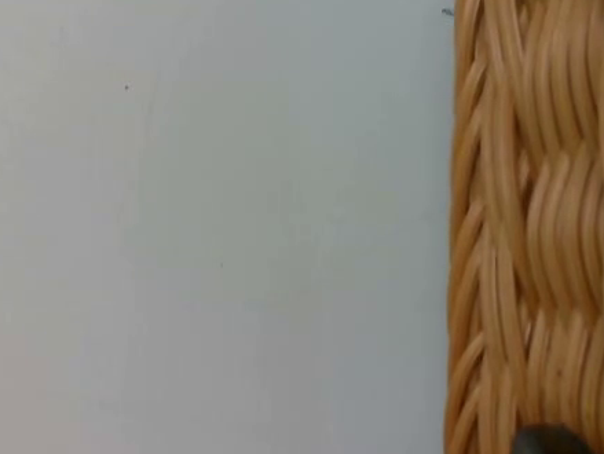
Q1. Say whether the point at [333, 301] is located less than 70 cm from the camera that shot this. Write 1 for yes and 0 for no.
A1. 1

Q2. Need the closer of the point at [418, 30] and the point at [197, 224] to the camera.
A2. the point at [197, 224]

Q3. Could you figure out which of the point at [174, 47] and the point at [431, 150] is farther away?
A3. the point at [431, 150]

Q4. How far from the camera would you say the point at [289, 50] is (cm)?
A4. ~29.3 cm

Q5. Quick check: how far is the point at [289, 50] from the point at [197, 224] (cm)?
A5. ~7.1 cm

